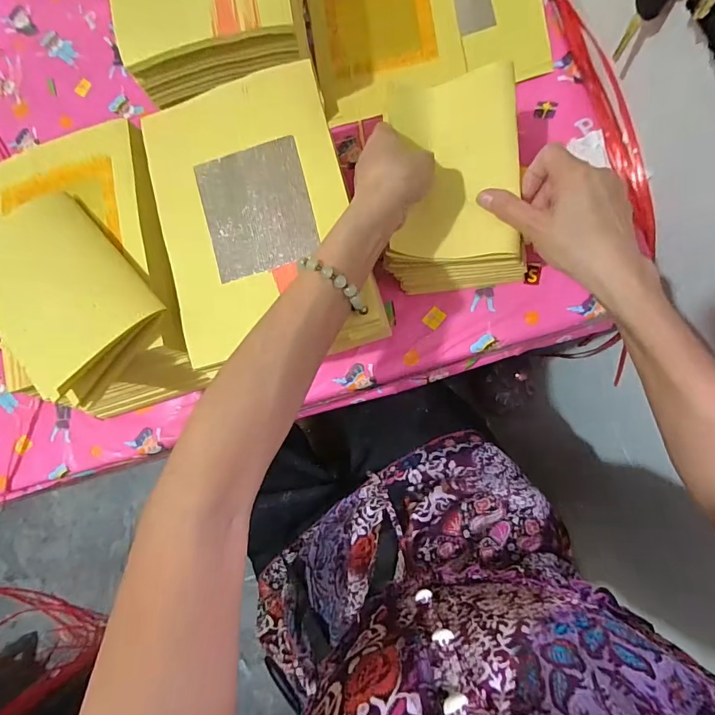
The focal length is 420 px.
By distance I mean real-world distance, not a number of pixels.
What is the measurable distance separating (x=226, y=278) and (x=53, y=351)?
0.147m

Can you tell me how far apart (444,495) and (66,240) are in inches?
17.39

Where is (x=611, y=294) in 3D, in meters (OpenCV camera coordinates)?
(0.182, -0.045, 0.303)

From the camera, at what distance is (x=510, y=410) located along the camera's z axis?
3.338 feet

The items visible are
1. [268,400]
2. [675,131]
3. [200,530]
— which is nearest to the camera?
[200,530]

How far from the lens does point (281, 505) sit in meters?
0.617

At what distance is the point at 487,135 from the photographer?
371 millimetres

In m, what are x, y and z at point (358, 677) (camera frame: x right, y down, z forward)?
(0.000, 0.179, 0.236)

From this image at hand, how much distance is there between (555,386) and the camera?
0.827m

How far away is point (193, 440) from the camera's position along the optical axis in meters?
0.235

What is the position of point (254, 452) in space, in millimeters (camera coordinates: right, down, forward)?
(-61, 56, 250)

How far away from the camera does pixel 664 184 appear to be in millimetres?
394

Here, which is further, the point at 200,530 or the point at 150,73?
the point at 150,73

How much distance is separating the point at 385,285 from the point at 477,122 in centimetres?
17.0

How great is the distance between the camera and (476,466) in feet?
1.726

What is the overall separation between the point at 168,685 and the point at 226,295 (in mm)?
258

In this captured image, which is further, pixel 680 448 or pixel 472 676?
pixel 680 448

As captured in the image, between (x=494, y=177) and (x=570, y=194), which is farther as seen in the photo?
(x=494, y=177)

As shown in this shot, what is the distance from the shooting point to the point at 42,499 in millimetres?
1298

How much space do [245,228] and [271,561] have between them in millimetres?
450

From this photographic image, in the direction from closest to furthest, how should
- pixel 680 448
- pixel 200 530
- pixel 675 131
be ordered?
1. pixel 200 530
2. pixel 680 448
3. pixel 675 131

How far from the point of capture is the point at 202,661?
0.201 m

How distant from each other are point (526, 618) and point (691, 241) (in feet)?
1.157
